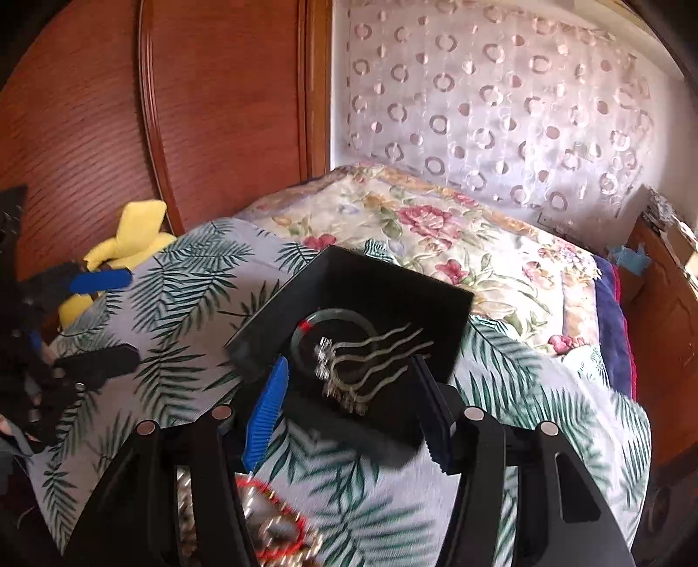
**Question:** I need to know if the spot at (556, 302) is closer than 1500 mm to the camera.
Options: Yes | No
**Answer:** Yes

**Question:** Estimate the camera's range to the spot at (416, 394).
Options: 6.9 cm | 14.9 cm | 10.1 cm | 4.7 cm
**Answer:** 10.1 cm

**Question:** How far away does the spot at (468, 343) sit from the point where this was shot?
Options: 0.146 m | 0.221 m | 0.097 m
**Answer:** 0.221 m

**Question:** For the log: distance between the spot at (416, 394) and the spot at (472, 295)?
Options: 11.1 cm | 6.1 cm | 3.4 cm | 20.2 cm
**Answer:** 11.1 cm

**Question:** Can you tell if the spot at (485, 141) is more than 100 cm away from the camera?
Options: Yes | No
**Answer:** Yes

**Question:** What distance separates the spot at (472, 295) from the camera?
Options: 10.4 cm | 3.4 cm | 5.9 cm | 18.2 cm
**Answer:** 18.2 cm

